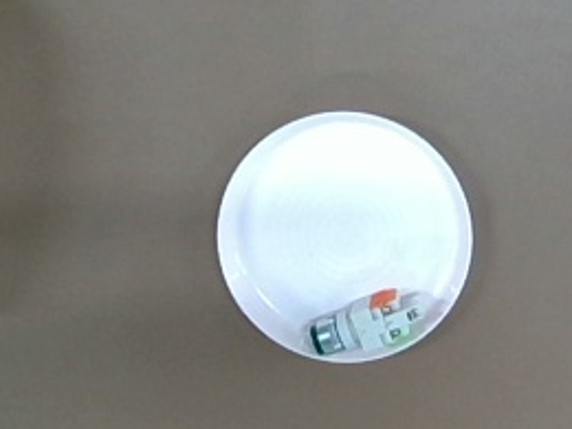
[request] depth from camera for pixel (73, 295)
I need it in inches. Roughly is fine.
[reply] 27 in.
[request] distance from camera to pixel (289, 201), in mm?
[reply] 632 mm.
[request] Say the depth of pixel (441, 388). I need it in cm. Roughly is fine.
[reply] 64 cm.
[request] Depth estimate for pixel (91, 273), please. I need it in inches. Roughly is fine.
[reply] 27 in.
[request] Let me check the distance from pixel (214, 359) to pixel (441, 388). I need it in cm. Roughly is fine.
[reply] 17 cm.
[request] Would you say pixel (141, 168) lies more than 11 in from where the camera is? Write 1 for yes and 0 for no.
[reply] 1
